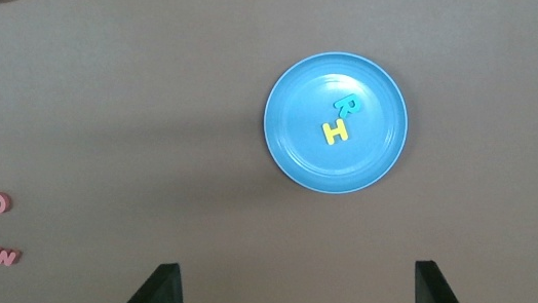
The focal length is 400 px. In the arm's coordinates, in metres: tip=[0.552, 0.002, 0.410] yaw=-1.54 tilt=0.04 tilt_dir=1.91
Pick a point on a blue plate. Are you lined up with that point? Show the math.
Blue plate: at (336, 116)
Going straight down, the gripper lands at: (326, 128)
Error right in the image ≈ 0.014 m
Error up in the image ≈ 0.017 m
Image right, in the arm's axes = (cos(yaw), sin(yaw)) = (cos(-1.54), sin(-1.54)) = (0.031, -1.000)
Image up, in the arm's axes = (-sin(yaw), cos(yaw)) = (1.000, 0.031)
Move = error right · image right + error up · image up = 0.014 · (0.031, -1.000) + 0.017 · (1.000, 0.031) = (0.017, -0.013) m
New position = tip + move = (0.552, 0.002) + (0.017, -0.013) = (0.569, -0.011) m
Distance to move = √(0.017² + (-0.013)²) = 0.021 m
Lined up (within 0.02 m)? 0.021 ≥ 0.02, so no
